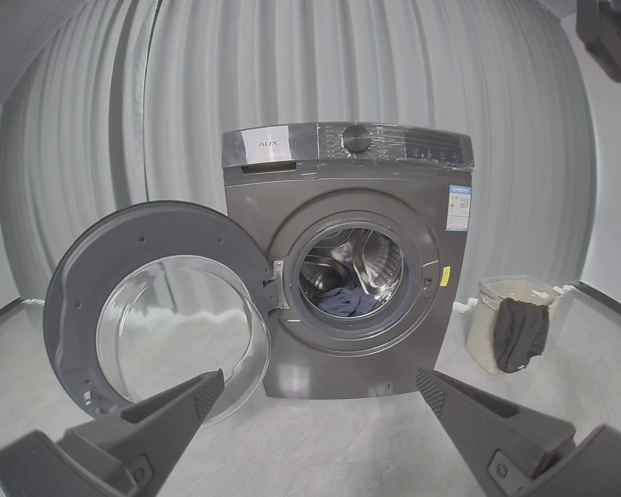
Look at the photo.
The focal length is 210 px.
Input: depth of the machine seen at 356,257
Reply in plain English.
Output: About 77.5 cm.
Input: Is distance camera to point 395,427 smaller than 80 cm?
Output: yes
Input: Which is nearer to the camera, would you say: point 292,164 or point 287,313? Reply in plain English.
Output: Should be point 292,164.
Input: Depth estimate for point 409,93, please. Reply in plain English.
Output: It's 85.3 cm away.
